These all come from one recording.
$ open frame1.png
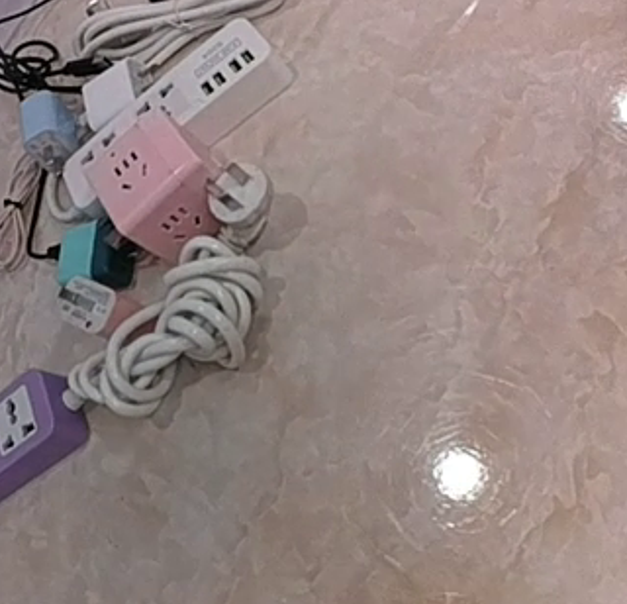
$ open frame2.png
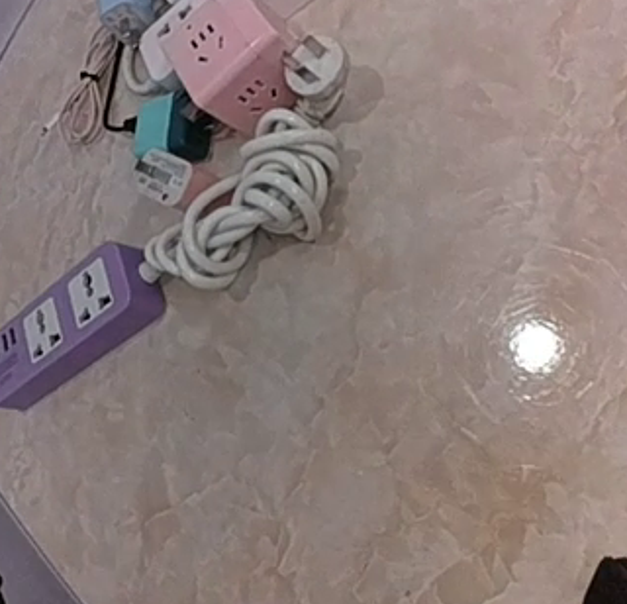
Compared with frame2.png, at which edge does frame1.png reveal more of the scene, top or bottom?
top

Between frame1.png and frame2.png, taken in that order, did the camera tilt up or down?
down

